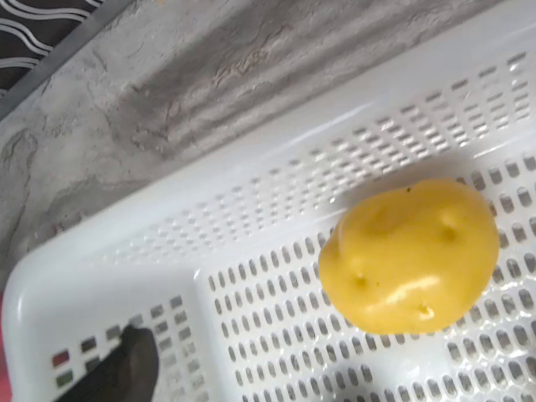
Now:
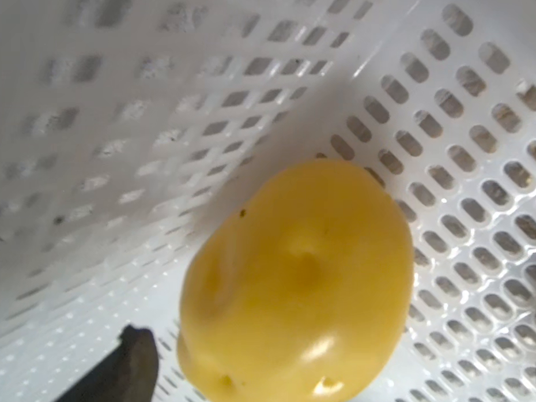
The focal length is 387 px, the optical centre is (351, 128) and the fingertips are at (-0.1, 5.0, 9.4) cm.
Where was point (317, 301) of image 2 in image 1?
[450, 252]
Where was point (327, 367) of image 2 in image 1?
[433, 295]
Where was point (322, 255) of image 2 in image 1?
[458, 230]
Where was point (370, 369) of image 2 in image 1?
[453, 314]
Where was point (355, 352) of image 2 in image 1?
[453, 295]
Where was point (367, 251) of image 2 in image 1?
[482, 242]
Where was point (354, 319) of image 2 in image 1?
[460, 275]
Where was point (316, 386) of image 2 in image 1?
[417, 308]
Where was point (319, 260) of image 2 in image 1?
[455, 232]
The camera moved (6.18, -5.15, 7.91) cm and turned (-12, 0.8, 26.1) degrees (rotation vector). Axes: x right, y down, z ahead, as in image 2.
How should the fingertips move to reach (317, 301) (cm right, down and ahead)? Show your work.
In image 1: (450, 252)
Lens distortion: small
With the camera's turn undone = (450, 252) rotated by (12, -0.8, -26.1) degrees = (467, 117)
Shift in y = 117 − 301 = -184 px
Pixels from centre = 117 − 128 = -11 px
Depth = (focal length × move down − pixels from centre × move ahead) / shift = (387 × (-5.15) − (-11) × 7.91) / (-184) = (-1993.05 − (-87.01)) / (-184) = -1906.04 / (-184) = 10.4 cm
Right of the camera ≈ -0.9 cm
Down from the camera ≈ 4.3 cm
From the fingertips = (right, down, depth) − fingertips = (-0.9, 4.3, 10.4) − (-0.1, 5.0, 9.4) = (-0.8, -0.7, 1.0) cm
Between the fingers? maybe
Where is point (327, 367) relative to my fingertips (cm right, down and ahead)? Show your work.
In image 1: (433, 295)
Lens distortion: small
With the camera's turn undone = (433, 295) rotated by (12, -0.8, -26.1) degrees = (467, 160)
Shift in y = 160 − 367 = -207 px
Pixels from centre = 160 − 128 = 32 px
Depth = (focal length × move down − pixels from centre × move ahead) / shift = (387 × (-5.15) − 32 × 7.91) / (-207) = (-1993.05 − 253.12) / (-207) = -2246.17 / (-207) = 10.9 cm
Right of the camera ≈ -0.7 cm
Down from the camera ≈ 6.4 cm
From the fingertips = (right, down, depth) − fingertips = (-0.7, 6.4, 10.9) − (-0.1, 5.0, 9.4) = (-0.6, 1.4, 1.5) cm
Between the fingers? maybe
